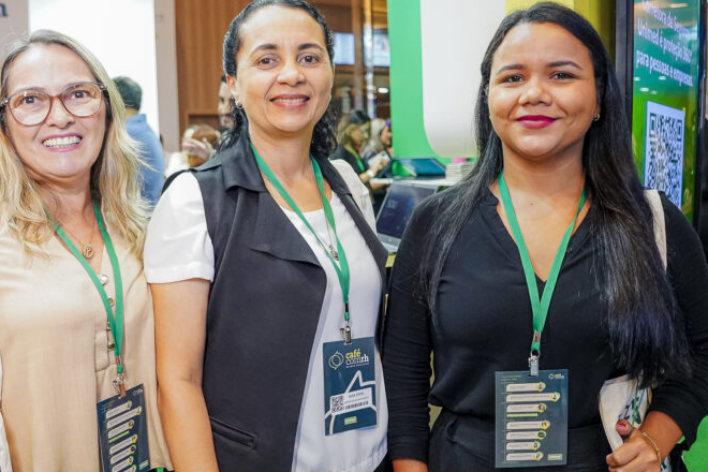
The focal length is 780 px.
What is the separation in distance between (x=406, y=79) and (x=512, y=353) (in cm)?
400

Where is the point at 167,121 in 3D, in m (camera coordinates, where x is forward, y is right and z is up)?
(10.71, -2.57, 1.58)

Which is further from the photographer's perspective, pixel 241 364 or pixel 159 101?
pixel 159 101

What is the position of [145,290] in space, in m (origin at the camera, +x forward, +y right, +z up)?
(1.42, -0.39, -0.10)

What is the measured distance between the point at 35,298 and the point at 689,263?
115 centimetres

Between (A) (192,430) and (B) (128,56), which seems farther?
(B) (128,56)

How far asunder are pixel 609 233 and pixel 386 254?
0.41m

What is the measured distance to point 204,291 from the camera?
50.9 inches

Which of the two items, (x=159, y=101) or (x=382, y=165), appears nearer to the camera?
(x=382, y=165)

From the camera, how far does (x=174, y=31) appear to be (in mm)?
10841

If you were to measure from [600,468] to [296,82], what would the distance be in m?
0.86

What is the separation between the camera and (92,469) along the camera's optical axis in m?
1.30

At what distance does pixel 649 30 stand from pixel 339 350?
1849 mm

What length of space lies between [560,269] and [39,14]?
21.2 feet

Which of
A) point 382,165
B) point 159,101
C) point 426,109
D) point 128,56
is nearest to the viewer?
point 426,109

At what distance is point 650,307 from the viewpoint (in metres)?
1.35

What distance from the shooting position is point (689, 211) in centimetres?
312

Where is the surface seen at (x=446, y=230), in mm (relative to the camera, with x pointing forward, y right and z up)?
(1431, 165, 9)

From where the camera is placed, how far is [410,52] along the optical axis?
516 cm

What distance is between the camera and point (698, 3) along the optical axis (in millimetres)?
3237

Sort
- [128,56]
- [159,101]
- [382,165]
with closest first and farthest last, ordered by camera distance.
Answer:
[382,165] < [128,56] < [159,101]

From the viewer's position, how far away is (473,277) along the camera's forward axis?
1.38 metres

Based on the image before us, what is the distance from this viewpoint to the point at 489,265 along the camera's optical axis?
4.55 feet
